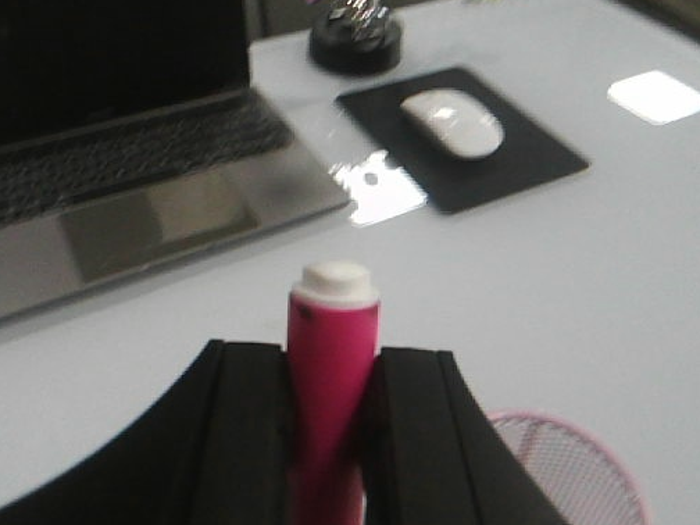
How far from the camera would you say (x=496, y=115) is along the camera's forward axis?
68.9cm

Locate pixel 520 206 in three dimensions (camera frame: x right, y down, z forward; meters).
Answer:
(0.145, -0.048, 0.585)

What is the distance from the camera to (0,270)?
480mm

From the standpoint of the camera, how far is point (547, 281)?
519mm

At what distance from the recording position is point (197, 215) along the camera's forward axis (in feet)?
1.760

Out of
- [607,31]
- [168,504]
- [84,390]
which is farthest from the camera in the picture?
[607,31]

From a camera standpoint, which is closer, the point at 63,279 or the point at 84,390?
the point at 84,390

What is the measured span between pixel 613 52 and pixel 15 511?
2.813 ft

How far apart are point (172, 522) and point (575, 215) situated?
1.811ft

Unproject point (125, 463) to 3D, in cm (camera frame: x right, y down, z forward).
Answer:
(-2.6, 2.3, 7.9)

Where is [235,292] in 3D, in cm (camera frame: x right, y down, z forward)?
(-8.3, 2.2, 49.1)

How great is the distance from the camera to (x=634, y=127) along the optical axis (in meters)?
0.688

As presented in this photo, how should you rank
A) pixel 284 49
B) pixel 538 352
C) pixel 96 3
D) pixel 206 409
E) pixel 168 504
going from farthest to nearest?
pixel 284 49, pixel 96 3, pixel 538 352, pixel 206 409, pixel 168 504

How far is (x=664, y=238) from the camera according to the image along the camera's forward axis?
1.848 feet

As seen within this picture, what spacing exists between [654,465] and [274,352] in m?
0.370

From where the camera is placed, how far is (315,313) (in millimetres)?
103

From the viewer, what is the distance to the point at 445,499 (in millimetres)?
81

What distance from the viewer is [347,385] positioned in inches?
4.20

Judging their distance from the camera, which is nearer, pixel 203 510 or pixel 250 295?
pixel 203 510

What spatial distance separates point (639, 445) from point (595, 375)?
5.3 cm

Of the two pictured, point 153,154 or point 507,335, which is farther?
point 153,154

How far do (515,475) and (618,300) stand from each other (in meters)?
0.457

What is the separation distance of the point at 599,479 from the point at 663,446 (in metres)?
0.148
